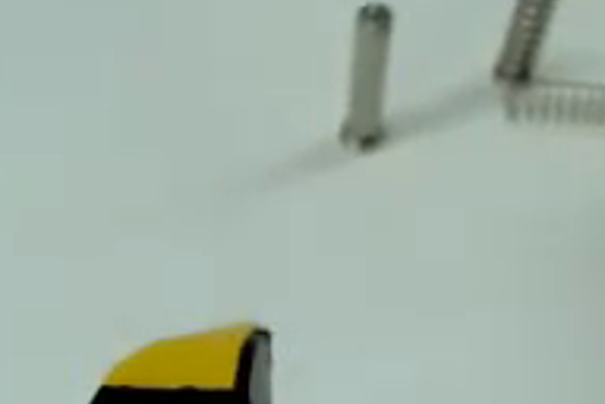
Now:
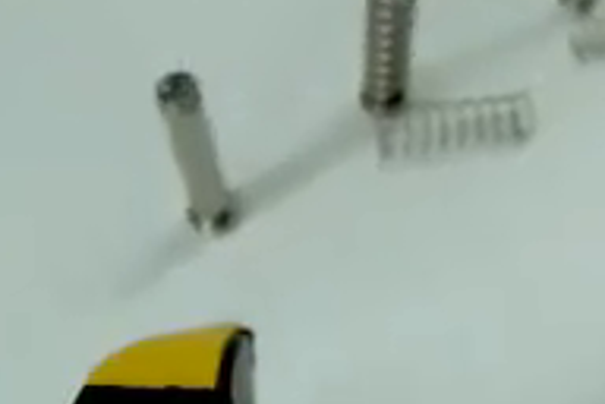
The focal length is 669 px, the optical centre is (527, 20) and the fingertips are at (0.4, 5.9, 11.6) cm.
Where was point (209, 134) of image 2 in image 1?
[386, 60]
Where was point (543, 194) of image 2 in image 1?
out of view
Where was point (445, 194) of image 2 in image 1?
[557, 154]
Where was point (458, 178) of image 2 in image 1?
[567, 149]
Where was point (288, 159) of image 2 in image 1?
[425, 107]
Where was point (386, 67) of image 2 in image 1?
[523, 44]
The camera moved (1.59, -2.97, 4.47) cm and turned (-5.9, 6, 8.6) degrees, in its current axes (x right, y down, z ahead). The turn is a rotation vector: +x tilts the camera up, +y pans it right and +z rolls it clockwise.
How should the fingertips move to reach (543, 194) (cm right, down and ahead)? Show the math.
In image 1: out of view, so can't triangulate
Depth: about 21.2 cm
Right of the camera = (x - centre x) * depth / focal length = (543 - 527) * 21.2 / 669 = 0.5 cm
Down from the camera = (y - centre y) * depth / focal length = (194 - 20) * 21.2 / 669 = 5.5 cm
From the fingertips = (right, down, depth) - fingertips = (0.5, 5.5, 21.2) - (0.4, 5.9, 11.6) = (0.1, -0.4, 9.6) cm
Would the fingertips close on that exact spot? no
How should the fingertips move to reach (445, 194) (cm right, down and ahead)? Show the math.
In image 1: (557, 154)
Lens distortion: small
With the camera's turn undone = (557, 154) rotated by (5.9, -6, -8.6) degrees = (501, 83)
Parallax in y = 83 - 194 = -111 px
Pixels from centre = 83 - 20 = 63 px
Depth = (focal length * move down - pixels from centre * move ahead) / parallax = (669 * (-2.97) - 63 * 4.47) / (-111) = (-1986.93 - 281.61) / (-111) = -2268.54 / (-111) = 20.4 cm
Right of the camera = (x - centre x) * depth / focal length = (445 - 527) * 20.4 / 669 = -2.5 cm
Down from the camera = (y - centre y) * depth / focal length = (194 - 20) * 20.4 / 669 = 5.3 cm
From the fingertips = (right, down, depth) - fingertips = (-2.5, 5.3, 20.4) - (0.4, 5.9, 11.6) = (-2.9, -0.6, 8.8) cm
Would the fingertips close on that exact spot? no
